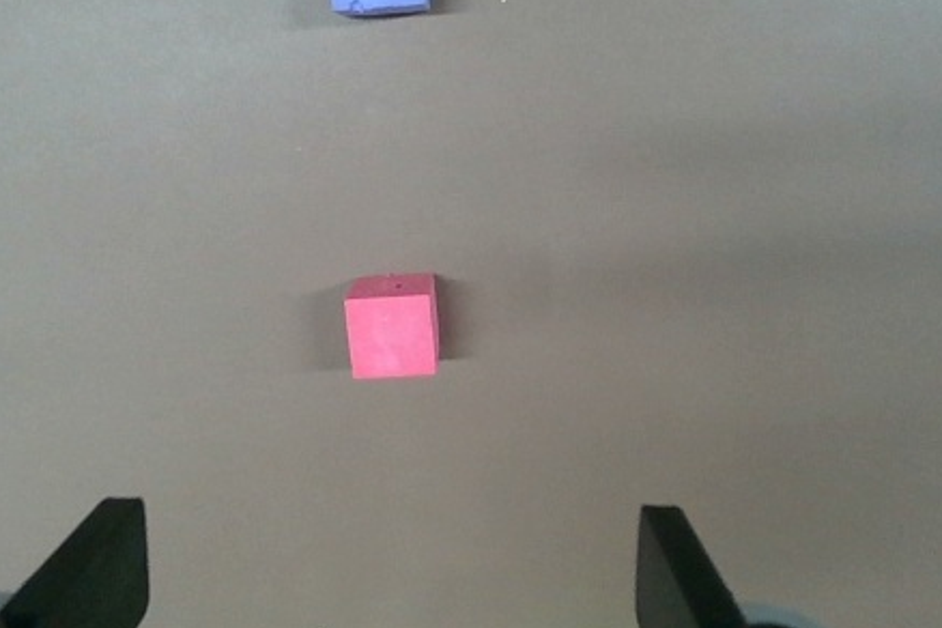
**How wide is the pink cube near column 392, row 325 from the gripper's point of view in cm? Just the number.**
6.2

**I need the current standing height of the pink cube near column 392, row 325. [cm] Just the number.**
6.0

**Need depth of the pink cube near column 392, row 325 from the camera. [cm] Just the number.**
58.2

